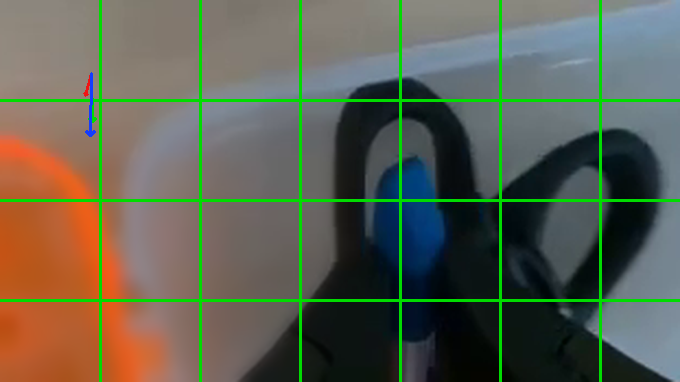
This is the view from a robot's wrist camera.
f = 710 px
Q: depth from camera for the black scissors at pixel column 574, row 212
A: 0.150 m
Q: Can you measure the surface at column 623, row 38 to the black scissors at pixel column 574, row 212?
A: 0.039 m
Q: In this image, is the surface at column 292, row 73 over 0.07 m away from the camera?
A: Yes
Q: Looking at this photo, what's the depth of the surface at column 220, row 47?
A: 0.133 m
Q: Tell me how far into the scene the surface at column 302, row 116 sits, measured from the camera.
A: 0.138 m
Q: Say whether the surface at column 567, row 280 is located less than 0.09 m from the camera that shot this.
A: No
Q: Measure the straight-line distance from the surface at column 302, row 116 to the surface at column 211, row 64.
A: 0.020 m
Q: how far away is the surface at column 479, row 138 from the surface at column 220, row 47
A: 0.056 m
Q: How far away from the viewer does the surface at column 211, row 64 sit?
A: 0.133 m
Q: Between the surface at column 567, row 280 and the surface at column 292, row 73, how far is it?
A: 0.074 m
